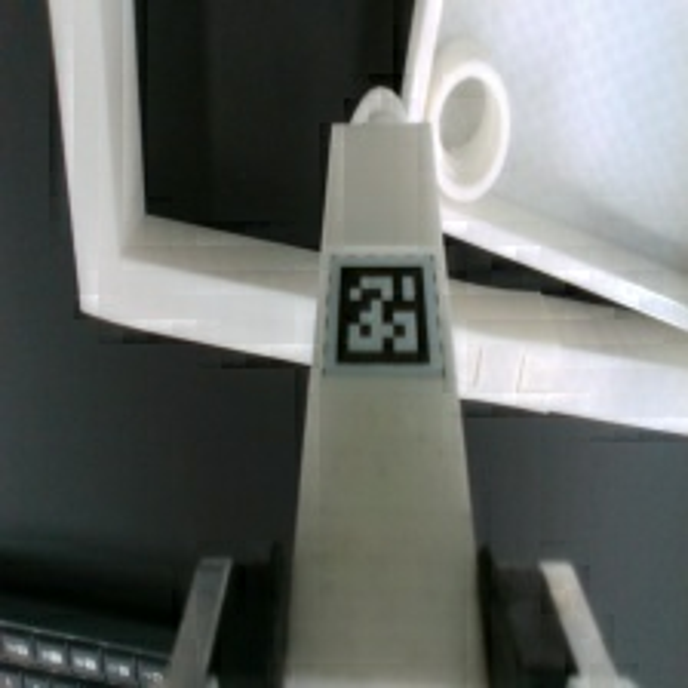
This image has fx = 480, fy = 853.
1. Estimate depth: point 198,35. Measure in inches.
Roughly 8.7 in
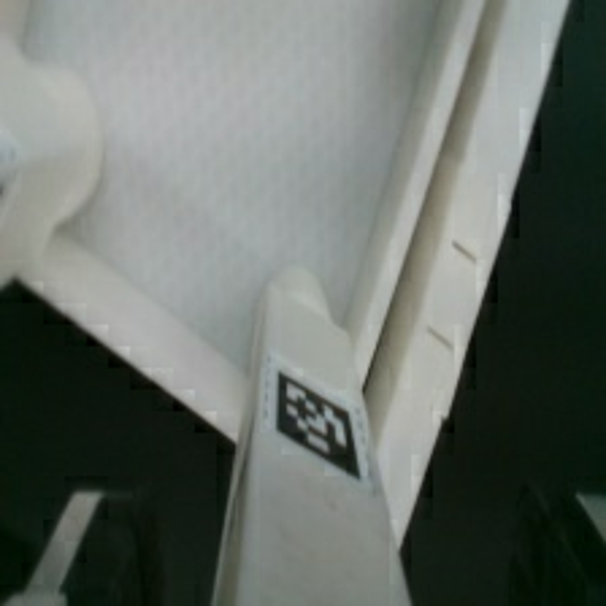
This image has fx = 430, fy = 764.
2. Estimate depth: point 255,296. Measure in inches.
Roughly 7.3 in
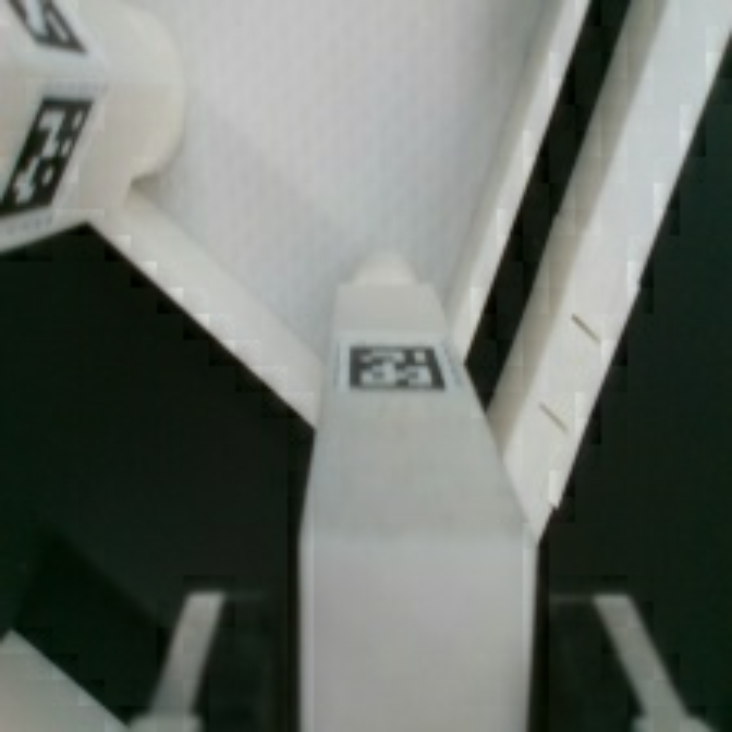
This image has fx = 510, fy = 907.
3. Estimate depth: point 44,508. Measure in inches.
Roughly 8.6 in
